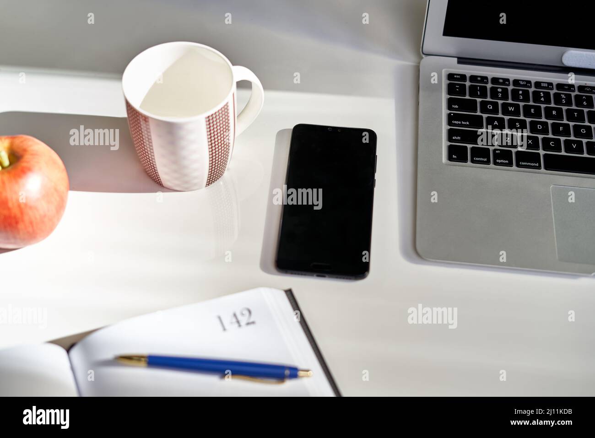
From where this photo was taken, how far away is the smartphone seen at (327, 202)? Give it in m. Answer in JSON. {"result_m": 0.692}
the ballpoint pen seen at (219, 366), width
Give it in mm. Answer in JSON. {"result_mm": 11}
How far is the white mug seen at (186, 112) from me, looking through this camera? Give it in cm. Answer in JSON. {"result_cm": 70.6}
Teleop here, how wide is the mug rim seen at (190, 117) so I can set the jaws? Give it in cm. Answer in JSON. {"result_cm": 8.5}
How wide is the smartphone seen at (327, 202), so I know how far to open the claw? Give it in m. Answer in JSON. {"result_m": 0.083}
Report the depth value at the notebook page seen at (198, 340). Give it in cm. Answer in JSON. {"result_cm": 62.7}
